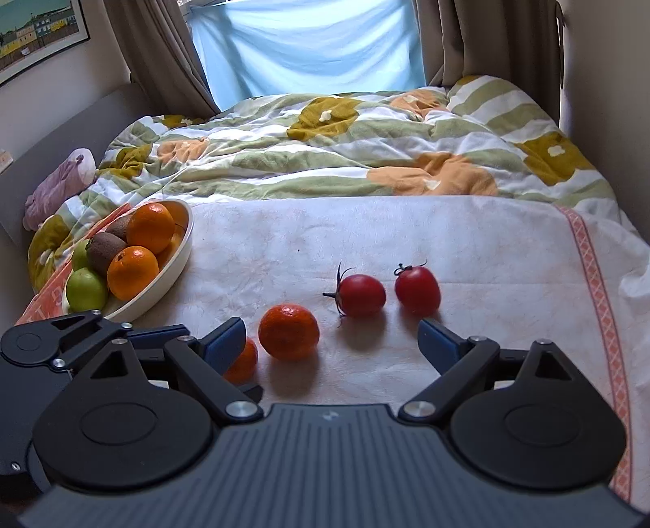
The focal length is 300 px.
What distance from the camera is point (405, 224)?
10.82 inches

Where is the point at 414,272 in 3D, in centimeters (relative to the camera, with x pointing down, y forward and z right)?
(1.6, 20.1, 5.8)

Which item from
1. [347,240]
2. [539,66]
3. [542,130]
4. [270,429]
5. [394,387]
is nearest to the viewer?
[270,429]

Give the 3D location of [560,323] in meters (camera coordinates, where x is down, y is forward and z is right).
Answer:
(0.053, 0.166, 0.167)

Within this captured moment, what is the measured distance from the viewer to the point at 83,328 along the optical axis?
0.136 m

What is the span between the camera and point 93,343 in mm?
127

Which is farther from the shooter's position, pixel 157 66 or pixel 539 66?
pixel 157 66

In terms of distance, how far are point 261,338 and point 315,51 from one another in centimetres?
146.9

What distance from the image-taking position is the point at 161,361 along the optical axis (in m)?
0.077

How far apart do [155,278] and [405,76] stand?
1.399 meters

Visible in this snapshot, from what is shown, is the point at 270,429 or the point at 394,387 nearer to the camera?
the point at 270,429

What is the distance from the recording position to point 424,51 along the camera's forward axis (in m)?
0.991

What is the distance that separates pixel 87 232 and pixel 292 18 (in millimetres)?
1290

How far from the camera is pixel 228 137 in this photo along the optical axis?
1001 millimetres

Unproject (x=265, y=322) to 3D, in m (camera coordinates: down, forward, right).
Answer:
(0.047, 0.191, -0.042)

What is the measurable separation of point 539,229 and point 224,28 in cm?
168.5

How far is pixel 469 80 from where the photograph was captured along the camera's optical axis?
879 mm

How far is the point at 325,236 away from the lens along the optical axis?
285 millimetres

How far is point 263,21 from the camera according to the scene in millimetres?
1168

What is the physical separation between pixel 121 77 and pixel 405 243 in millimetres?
1888

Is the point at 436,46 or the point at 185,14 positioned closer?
the point at 436,46

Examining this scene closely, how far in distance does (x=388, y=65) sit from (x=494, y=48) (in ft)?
1.772

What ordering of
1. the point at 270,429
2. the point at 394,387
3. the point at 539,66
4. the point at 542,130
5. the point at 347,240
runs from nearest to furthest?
the point at 270,429, the point at 394,387, the point at 347,240, the point at 542,130, the point at 539,66
